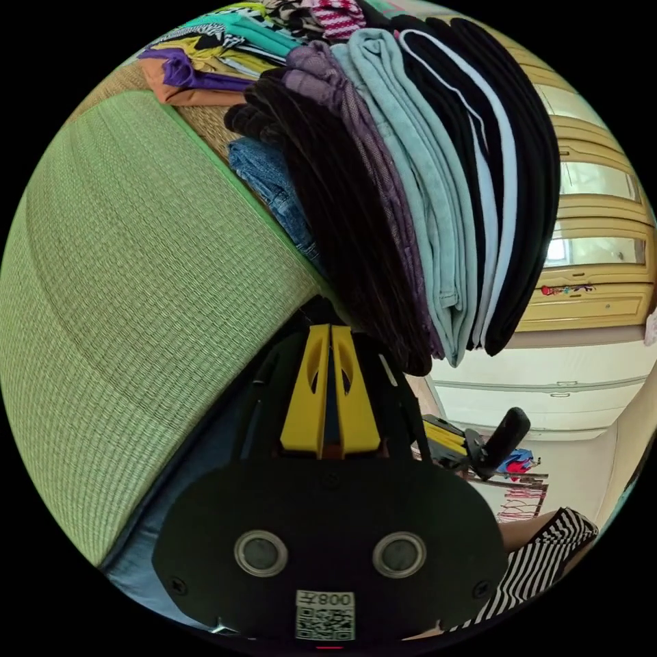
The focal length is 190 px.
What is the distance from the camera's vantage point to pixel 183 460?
0.154 metres

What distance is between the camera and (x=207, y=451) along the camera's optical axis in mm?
169

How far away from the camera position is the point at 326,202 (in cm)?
18.8

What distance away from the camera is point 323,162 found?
0.152 m

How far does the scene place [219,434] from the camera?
0.182 metres

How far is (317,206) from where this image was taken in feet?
0.631

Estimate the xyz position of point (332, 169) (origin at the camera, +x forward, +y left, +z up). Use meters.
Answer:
(0.159, 0.001, 0.171)

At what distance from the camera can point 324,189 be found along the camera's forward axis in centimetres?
17.7

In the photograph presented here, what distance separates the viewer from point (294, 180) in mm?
172

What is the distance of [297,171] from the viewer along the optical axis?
0.539ft
